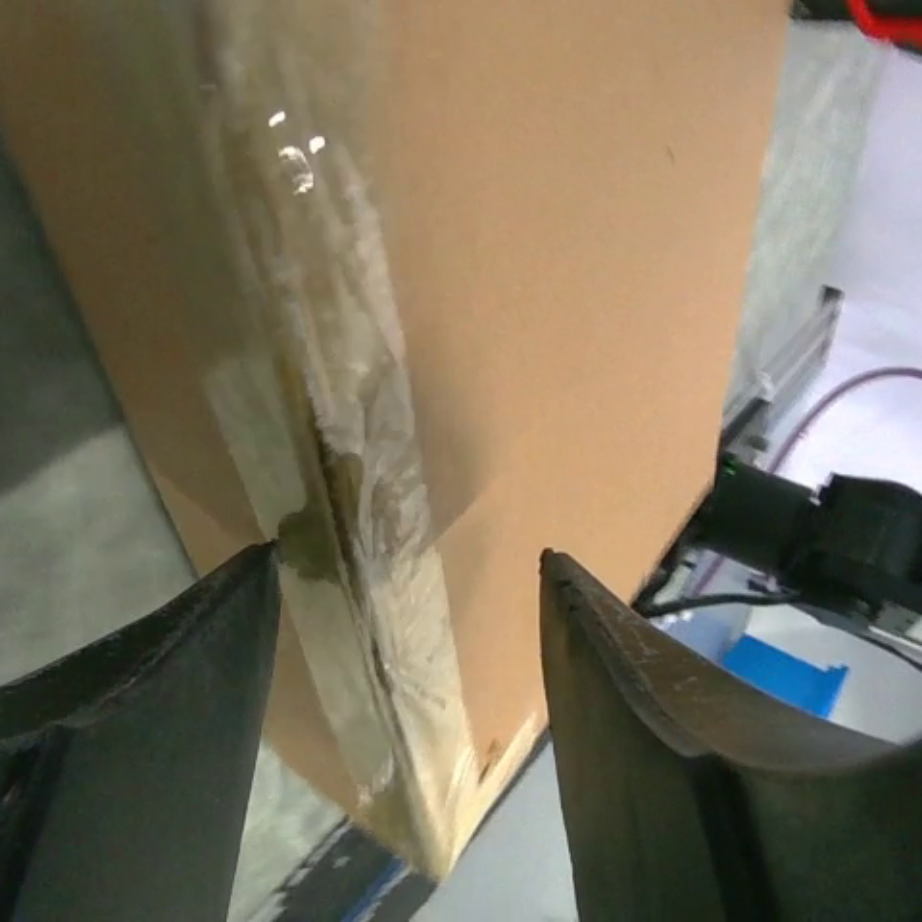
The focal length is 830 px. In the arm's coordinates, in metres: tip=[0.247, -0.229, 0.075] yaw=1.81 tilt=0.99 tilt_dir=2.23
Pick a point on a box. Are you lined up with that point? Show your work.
Box: at (396, 202)
Going straight down, the gripper lands at: (409, 563)
Offset right in the image: about -0.005 m
Offset up in the image: about 0.065 m
Image right, in the arm's axes = (cos(yaw), sin(yaw)) = (cos(1.81), sin(1.81)) = (-0.237, 0.972)
Image up, in the arm's axes = (-sin(yaw), cos(yaw)) = (-0.972, -0.237)
Move = offset right * image right + offset up * image up = -0.005 * (-0.237, 0.972) + 0.065 * (-0.972, -0.237) = (-0.062, -0.020) m
Goal = tip + move = (0.247, -0.229) + (-0.062, -0.020) = (0.185, -0.249) m
Length of the move = sqrt((-0.062)^2 + (-0.020)^2) = 0.065 m
Lined up (within 0.02 m)? 0.065 >= 0.02, so no
